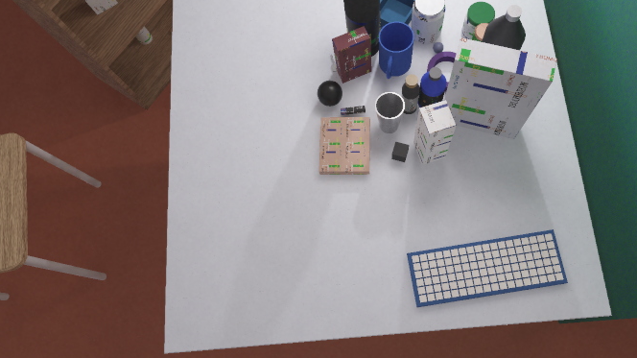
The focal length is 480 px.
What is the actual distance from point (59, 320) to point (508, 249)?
1655 millimetres

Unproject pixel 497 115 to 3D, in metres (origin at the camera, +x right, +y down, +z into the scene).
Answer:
(0.428, -0.151, 1.132)

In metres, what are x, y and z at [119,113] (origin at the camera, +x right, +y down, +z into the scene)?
(-0.832, -0.272, 2.129)

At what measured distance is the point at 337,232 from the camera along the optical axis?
119.8 cm

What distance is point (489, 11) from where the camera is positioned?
1.230 m

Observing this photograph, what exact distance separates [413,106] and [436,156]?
0.478ft

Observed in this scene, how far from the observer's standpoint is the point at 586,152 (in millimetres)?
1333

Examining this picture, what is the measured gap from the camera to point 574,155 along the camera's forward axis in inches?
46.55

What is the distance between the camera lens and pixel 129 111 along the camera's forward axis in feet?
6.977

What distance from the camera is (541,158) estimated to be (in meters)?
1.190

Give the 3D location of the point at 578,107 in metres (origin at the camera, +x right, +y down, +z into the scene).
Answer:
(0.759, -0.208, 1.364)

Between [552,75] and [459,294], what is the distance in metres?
0.521

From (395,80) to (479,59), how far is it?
357 millimetres

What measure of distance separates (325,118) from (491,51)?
459mm

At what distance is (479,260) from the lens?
1.118 metres

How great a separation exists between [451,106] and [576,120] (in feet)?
1.630

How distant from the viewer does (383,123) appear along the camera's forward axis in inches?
47.24

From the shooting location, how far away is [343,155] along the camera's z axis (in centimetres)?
123.6
